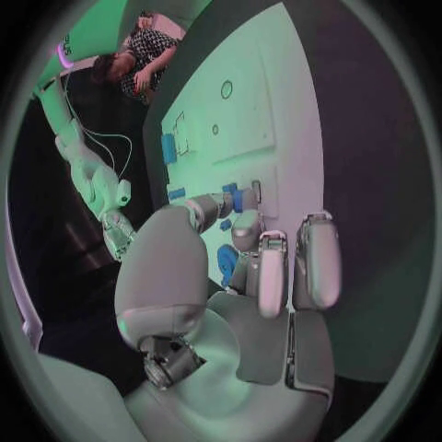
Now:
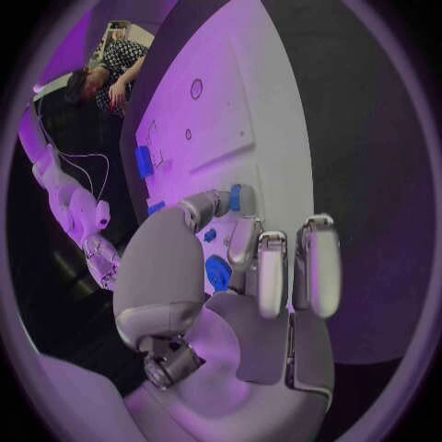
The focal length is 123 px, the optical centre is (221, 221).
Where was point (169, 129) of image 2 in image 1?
[197, 122]
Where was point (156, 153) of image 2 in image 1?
[181, 142]
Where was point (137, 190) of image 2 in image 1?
[157, 175]
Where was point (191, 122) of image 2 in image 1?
[218, 118]
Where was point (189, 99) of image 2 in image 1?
[218, 98]
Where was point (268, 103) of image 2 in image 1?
[289, 112]
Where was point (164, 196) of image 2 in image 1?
[185, 183]
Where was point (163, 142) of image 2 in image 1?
[190, 133]
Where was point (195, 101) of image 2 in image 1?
[224, 101]
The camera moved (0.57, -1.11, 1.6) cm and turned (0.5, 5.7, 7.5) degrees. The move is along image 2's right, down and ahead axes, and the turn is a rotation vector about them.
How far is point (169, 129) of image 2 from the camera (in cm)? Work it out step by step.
Match in image 1: (197, 122)
Lens distortion: too large to triangulate
Estimated depth ≈ 17.6 cm
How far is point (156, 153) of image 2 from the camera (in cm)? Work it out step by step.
Match in image 1: (181, 142)
Lens distortion: too large to triangulate
Estimated depth ≈ 20.0 cm
